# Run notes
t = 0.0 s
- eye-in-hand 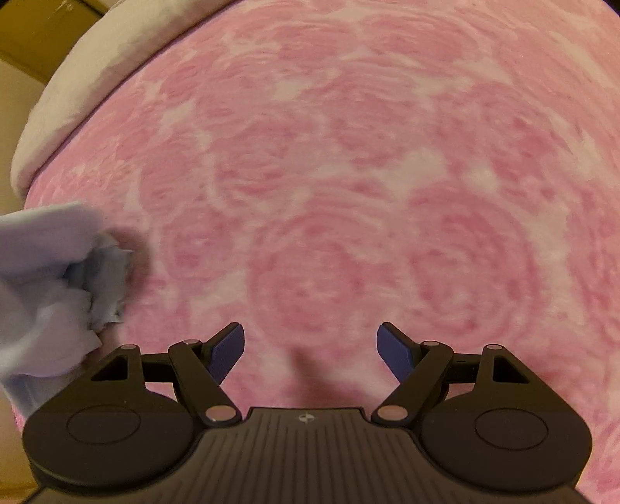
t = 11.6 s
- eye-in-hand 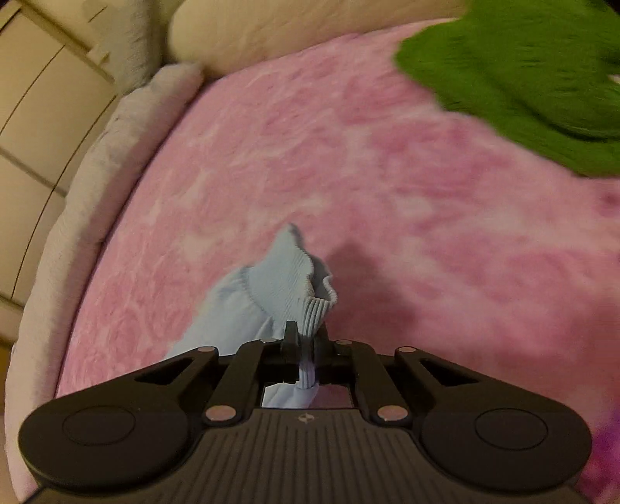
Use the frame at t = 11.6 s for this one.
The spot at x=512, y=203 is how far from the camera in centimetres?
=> 15.0cm
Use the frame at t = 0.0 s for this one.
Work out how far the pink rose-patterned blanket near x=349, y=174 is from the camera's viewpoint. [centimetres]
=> 21.8cm
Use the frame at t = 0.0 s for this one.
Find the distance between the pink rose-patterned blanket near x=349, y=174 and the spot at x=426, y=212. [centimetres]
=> 6.8cm
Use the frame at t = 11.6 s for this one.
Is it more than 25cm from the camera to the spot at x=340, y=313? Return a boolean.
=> false
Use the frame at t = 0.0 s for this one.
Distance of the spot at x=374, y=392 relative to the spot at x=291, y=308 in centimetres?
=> 8.3cm
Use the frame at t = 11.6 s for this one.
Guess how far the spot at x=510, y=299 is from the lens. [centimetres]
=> 13.4cm
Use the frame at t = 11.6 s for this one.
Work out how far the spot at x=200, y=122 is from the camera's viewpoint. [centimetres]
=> 54.9cm
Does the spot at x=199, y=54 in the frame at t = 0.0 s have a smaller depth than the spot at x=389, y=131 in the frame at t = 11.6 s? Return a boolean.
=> false
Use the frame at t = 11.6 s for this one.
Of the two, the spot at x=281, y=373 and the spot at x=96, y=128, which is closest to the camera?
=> the spot at x=281, y=373
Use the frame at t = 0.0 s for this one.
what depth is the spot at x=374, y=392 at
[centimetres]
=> 17.0cm
